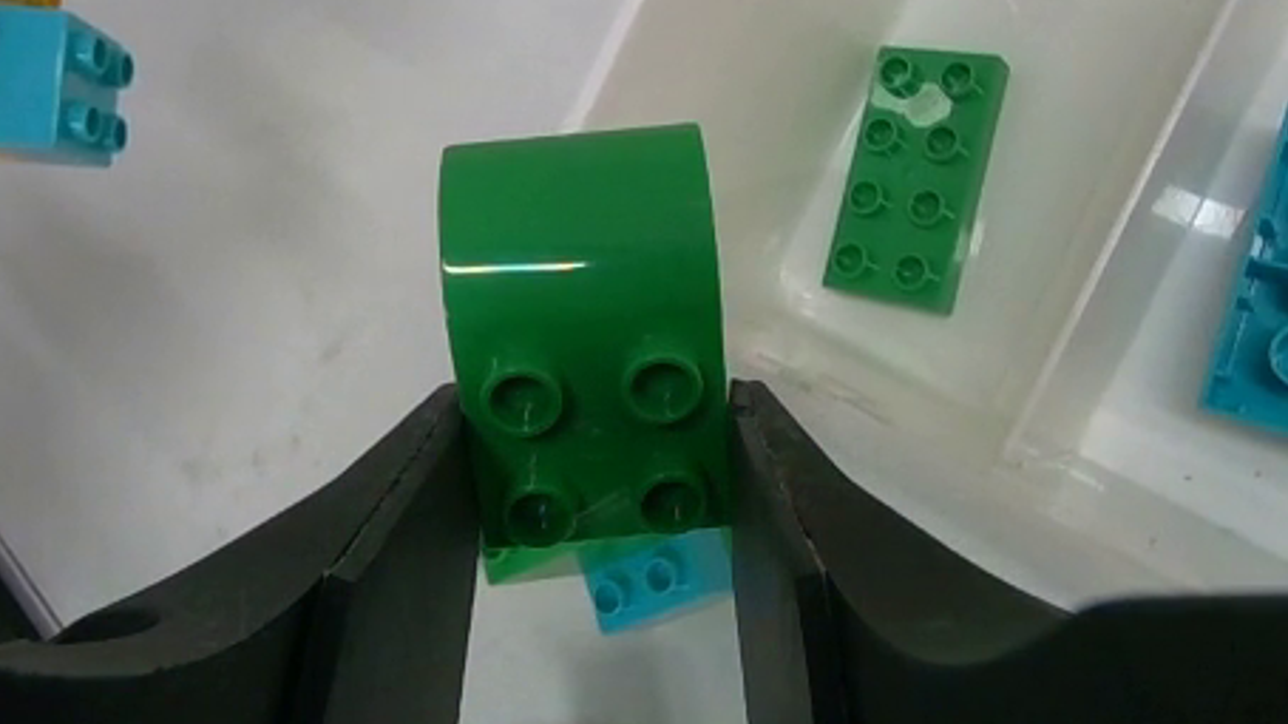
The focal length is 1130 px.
Imagine someone sliding the cyan brick @ (55, 86) over to the flat green brick @ (917, 177). Right or left, in the image?
a. right
b. left
a. right
Is the flat green brick @ (917, 177) too wide for fingers limited to a 0.02 m opening?
a. No
b. Yes
b. Yes
